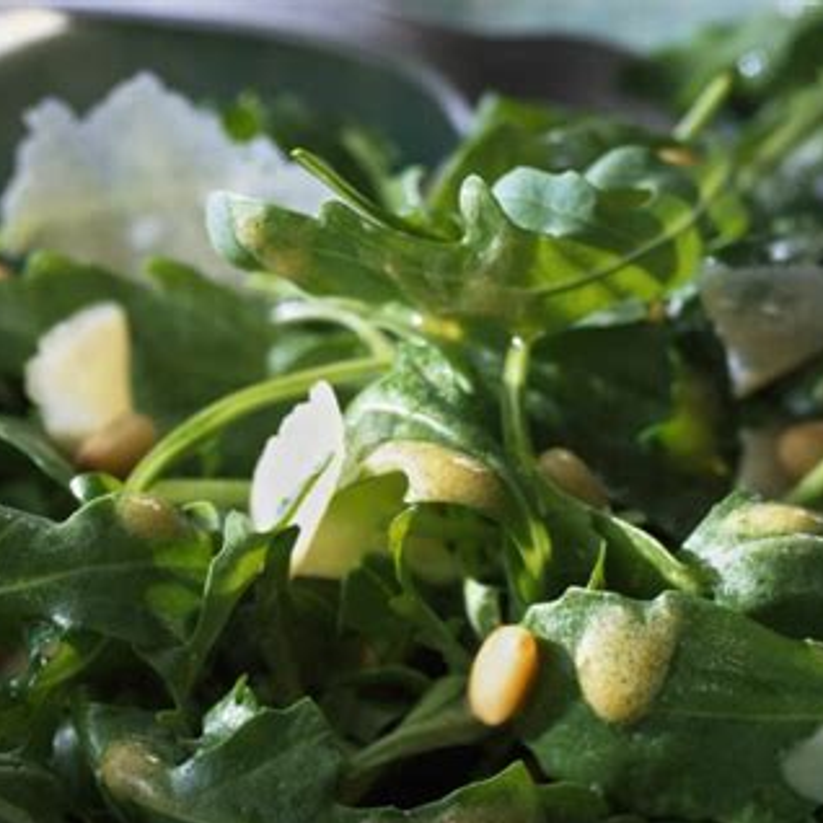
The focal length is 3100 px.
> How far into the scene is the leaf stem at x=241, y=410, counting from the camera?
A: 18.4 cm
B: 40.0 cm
B
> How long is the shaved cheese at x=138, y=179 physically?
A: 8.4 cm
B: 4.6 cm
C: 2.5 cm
B
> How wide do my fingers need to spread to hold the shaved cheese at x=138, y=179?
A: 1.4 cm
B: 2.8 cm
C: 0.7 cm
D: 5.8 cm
B
